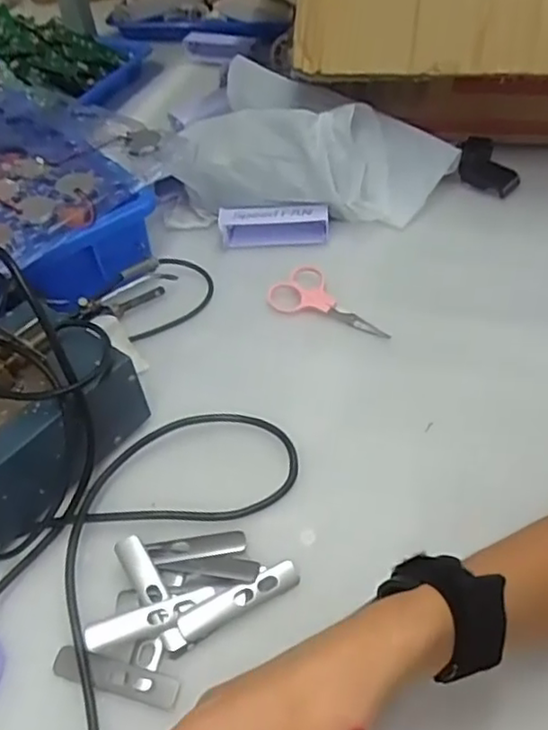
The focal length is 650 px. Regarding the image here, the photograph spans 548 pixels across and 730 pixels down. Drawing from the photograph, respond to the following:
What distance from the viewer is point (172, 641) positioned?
370 mm

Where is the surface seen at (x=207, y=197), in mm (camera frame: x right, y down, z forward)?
(-62, -157, 637)

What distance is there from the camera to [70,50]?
837 millimetres

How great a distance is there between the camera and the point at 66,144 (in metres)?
0.62

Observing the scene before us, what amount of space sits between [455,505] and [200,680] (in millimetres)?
196

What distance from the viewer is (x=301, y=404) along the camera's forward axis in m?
0.48

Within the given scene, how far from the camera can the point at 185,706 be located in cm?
35.1

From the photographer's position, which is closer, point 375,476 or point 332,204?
point 375,476

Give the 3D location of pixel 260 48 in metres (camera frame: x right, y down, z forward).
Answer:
(-0.016, -0.389, 0.855)

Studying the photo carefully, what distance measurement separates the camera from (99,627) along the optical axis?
0.37 m

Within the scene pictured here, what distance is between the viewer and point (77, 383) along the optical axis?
0.41 m

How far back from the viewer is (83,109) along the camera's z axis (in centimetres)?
65.5

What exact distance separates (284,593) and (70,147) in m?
0.44

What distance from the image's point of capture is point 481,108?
665 mm

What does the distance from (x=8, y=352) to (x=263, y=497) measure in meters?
0.19

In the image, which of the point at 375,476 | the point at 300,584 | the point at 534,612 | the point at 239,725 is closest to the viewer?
the point at 239,725

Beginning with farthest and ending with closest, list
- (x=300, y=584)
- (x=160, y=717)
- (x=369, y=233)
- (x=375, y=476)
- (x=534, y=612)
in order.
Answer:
(x=369, y=233) > (x=375, y=476) > (x=300, y=584) > (x=160, y=717) > (x=534, y=612)

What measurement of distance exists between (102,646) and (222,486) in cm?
12.8

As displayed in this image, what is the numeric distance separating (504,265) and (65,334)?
379 mm

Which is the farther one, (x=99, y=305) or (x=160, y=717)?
(x=99, y=305)

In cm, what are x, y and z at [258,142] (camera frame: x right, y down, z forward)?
(-1.4, -19.7, 60.7)

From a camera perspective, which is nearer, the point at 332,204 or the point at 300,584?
the point at 300,584

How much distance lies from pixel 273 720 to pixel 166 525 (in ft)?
0.61
